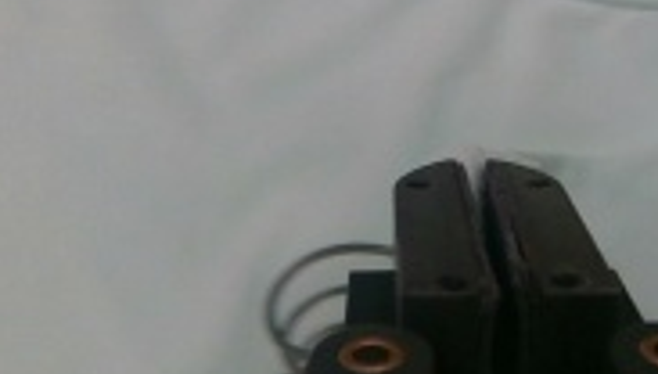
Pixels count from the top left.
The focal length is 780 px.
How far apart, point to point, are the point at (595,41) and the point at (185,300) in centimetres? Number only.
9.1

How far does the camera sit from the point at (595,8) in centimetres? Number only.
15.3

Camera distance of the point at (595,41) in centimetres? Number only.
14.9

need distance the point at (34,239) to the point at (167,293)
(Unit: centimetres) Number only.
2.6

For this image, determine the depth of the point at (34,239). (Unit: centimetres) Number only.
13.6

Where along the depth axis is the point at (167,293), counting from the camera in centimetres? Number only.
12.9

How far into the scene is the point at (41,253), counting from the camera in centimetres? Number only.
13.4

